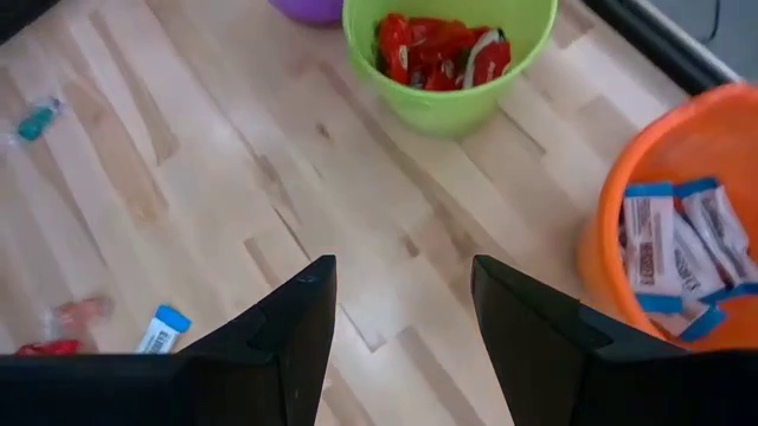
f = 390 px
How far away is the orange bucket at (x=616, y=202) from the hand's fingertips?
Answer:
about 15.1 cm
